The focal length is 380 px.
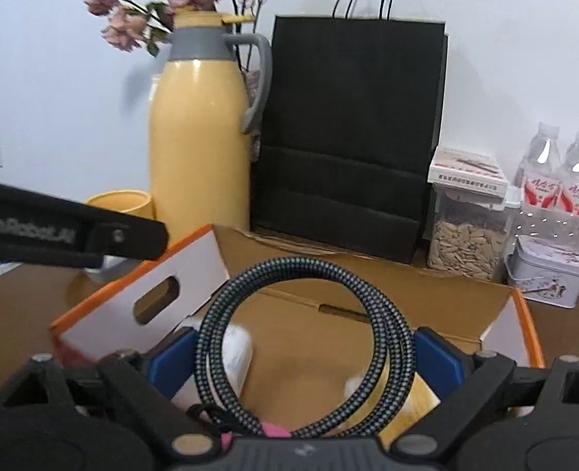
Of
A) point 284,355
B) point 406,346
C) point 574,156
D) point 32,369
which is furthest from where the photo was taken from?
point 574,156

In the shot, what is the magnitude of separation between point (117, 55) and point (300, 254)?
0.751 metres

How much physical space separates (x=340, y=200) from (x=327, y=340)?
0.243 m

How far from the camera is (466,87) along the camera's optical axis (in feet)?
1.678

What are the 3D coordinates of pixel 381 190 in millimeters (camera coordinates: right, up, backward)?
(124, 62, -508)

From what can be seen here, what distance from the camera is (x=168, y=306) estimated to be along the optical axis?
345 mm

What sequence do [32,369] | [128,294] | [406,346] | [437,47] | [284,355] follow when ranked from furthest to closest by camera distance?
[437,47] → [284,355] → [128,294] → [406,346] → [32,369]

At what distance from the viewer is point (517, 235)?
0.489 m

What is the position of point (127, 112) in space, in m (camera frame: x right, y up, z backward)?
(-0.394, 0.297, -0.834)

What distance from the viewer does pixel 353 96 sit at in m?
0.490

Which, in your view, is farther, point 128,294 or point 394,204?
point 394,204

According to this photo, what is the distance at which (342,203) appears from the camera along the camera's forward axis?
1.776ft

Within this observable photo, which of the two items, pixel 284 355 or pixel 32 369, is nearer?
pixel 32 369

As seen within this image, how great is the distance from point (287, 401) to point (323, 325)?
11.0cm

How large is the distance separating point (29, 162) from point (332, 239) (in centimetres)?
118.0

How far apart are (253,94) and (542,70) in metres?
0.438

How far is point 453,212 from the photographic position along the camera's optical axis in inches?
18.18

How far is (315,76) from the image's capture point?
0.509 meters

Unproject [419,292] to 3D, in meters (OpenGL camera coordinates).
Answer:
(0.127, -0.056, -0.356)

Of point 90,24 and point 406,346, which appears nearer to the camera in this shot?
point 406,346

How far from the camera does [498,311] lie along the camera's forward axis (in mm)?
331

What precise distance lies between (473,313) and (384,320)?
260 mm

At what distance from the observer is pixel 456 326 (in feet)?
1.162
